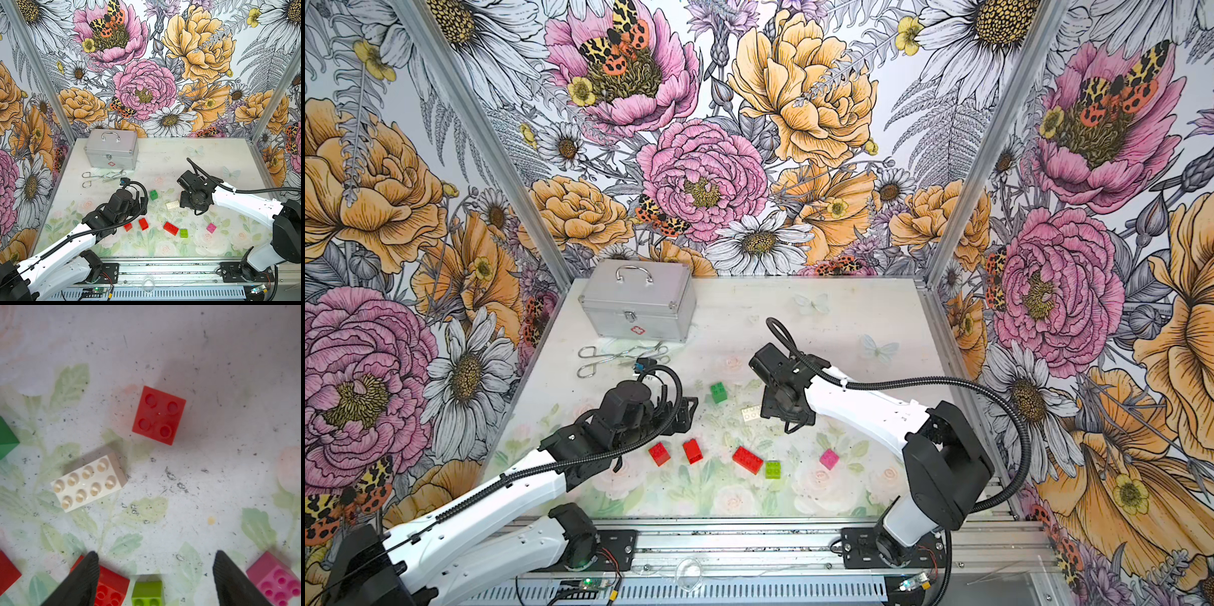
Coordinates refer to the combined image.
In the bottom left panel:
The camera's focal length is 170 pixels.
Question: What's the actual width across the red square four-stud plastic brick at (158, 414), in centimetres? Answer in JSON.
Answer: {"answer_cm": 3.1}

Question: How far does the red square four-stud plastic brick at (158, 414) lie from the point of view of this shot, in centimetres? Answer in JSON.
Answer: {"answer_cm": 12.0}

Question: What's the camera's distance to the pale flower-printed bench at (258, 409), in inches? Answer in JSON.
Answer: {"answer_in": 5.8}

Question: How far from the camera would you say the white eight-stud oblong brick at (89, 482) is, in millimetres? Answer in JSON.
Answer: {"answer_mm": 156}

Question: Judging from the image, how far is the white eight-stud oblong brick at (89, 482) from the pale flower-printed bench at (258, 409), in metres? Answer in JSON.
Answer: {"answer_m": 0.163}

